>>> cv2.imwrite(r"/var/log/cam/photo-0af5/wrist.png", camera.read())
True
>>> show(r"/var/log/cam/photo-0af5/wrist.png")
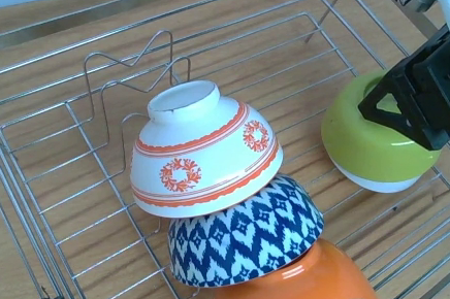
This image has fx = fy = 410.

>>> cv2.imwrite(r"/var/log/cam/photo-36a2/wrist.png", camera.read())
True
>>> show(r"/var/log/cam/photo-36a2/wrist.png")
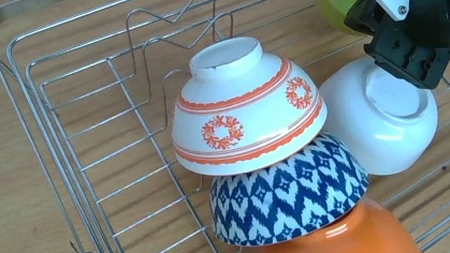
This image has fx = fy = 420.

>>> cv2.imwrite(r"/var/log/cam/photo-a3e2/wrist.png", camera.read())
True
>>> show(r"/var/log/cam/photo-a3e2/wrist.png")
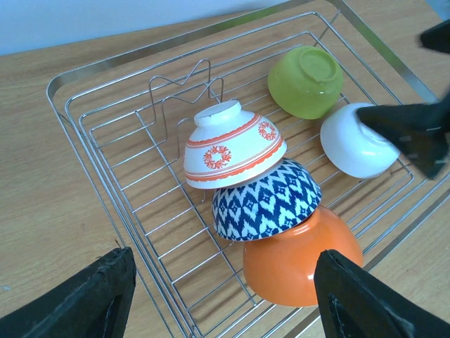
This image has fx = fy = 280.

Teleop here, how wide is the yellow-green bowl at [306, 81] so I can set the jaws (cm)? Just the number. 10.1
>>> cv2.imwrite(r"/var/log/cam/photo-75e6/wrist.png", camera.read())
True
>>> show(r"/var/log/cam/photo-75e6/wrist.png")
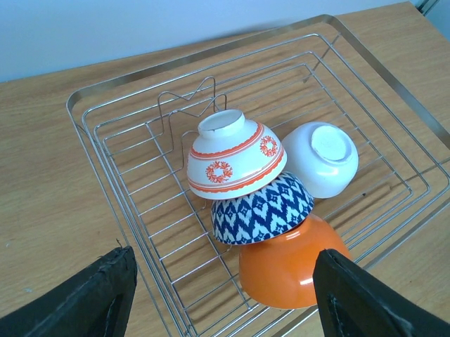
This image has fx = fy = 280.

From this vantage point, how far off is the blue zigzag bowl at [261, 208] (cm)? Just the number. 25.8
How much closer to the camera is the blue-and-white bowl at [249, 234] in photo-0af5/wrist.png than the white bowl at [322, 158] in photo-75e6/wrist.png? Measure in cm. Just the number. 9.9
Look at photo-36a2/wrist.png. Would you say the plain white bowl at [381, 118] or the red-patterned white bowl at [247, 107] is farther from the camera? plain white bowl
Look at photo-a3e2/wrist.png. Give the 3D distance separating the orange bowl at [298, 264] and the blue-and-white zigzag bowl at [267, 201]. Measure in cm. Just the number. 5.7
